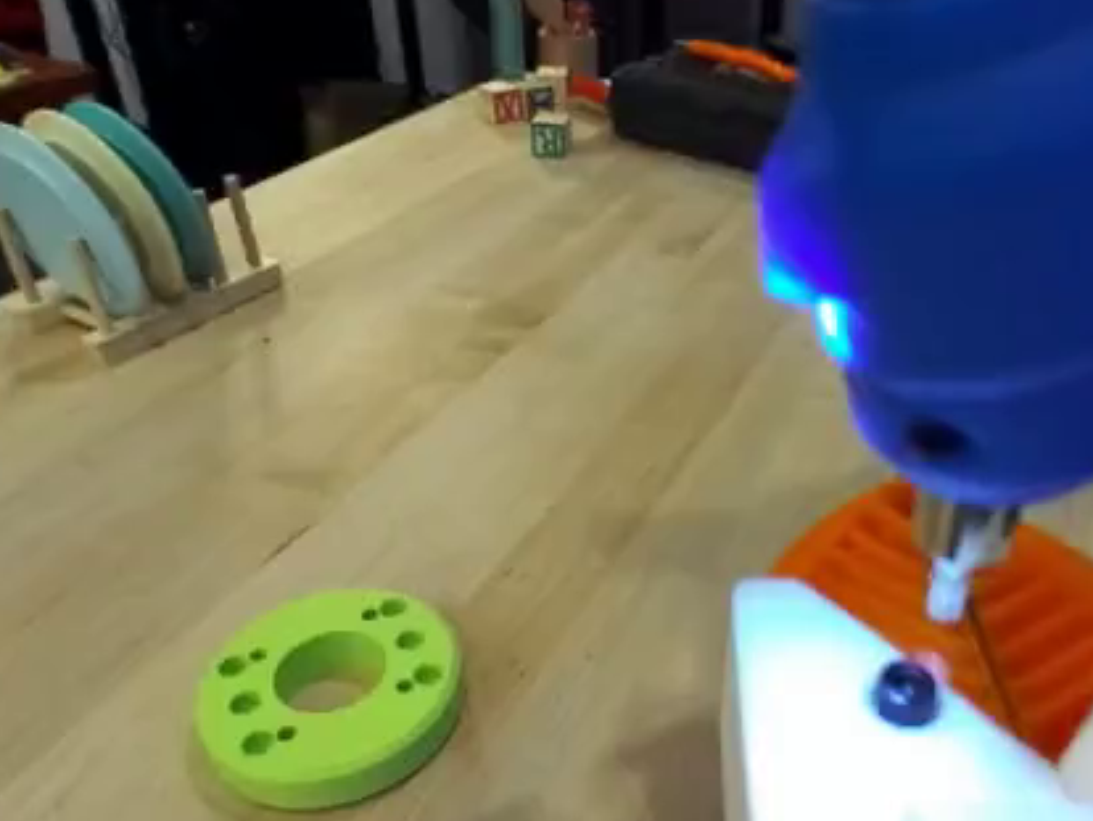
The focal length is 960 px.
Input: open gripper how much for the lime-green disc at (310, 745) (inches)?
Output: 3.5 inches.
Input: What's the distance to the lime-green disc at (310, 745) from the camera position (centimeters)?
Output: 31.4 centimeters.
